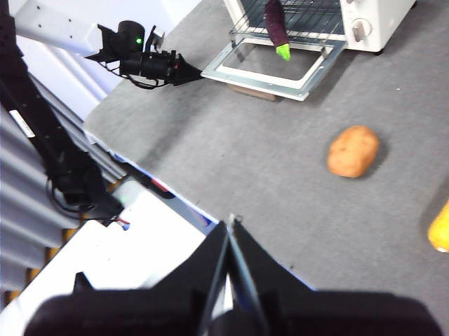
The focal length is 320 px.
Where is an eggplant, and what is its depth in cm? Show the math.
Position in the image: (275, 26)
Opposite edges: (267, 32), (286, 29)
Size in the image = sqrt((286 - 267)**2 + (32 - 29)**2) = 19 px
Physical size ~ 3.7 cm
Distance from the camera = focal length * physical size / size in the image = 320 * 3.7 / 19 = 62.3 cm
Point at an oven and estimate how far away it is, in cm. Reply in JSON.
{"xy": [351, 17], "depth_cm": 55.7}
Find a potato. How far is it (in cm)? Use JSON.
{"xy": [352, 150], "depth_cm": 46.4}
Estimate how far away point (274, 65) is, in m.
0.73
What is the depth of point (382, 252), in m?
0.42
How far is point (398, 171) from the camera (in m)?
0.47
